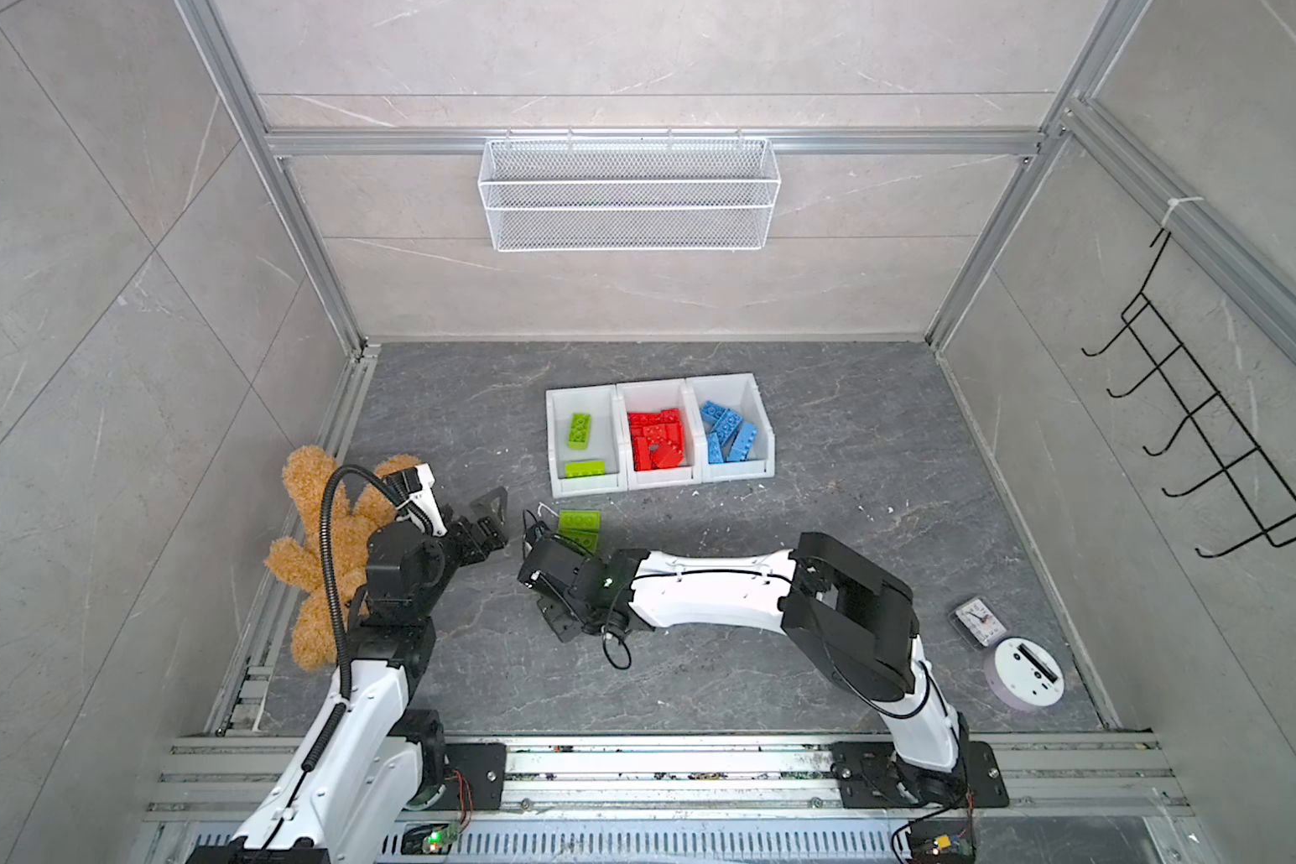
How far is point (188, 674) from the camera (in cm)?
77.8
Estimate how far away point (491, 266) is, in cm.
114.1
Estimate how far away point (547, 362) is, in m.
1.197
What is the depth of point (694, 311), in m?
1.222
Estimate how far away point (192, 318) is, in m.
0.810
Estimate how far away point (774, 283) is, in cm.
116.4
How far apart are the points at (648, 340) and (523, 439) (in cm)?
33.4
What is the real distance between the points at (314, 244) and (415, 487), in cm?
57.2
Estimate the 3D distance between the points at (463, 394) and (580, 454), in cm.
27.4
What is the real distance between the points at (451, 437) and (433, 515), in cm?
36.1
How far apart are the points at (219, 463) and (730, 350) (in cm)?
88.2
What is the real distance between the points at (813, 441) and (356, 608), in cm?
77.1
